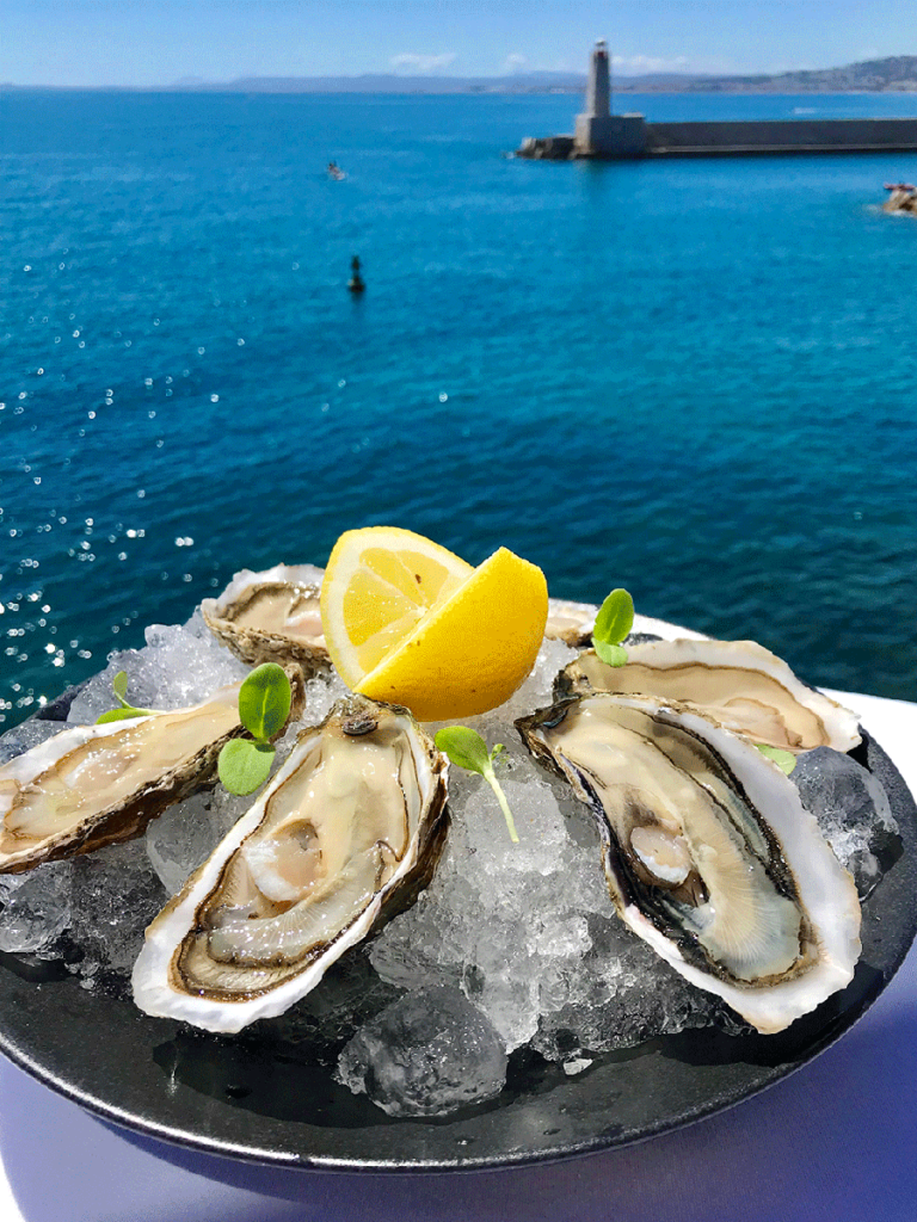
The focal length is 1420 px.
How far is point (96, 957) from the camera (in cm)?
34.3
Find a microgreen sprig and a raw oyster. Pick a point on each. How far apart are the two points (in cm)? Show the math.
Microgreen sprig: at (259, 724), depth ≈ 38.3 cm
Raw oyster: at (707, 852), depth ≈ 37.4 cm
Gap across the image ≈ 12.4 cm
Depth gap = 38.3 - 37.4 = 0.9 cm
Straight-line distance = √(gap across the image² + depth gap²) = √(12.4² + 0.9²) = 12.4 cm
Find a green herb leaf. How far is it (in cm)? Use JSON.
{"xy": [475, 761], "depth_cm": 37.1}
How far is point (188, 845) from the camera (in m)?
0.375
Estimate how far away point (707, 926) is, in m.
0.352
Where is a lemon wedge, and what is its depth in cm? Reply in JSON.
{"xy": [430, 622], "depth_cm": 38.8}
